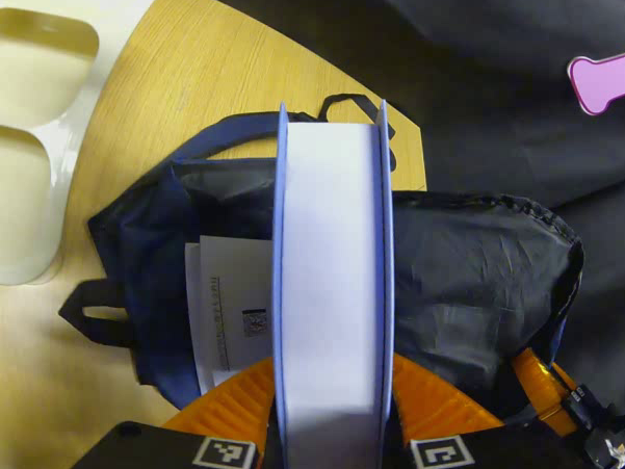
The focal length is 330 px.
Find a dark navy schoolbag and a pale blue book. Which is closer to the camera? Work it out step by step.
Dark navy schoolbag: at (489, 278), depth ~ 25.8 cm
Pale blue book: at (333, 288), depth ~ 11.2 cm
Compare the depths: 11.2 < 25.8
Answer: pale blue book
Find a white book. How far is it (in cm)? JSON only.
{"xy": [224, 309], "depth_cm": 25.3}
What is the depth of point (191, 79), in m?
0.326
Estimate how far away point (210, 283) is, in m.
0.250
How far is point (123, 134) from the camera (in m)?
0.261
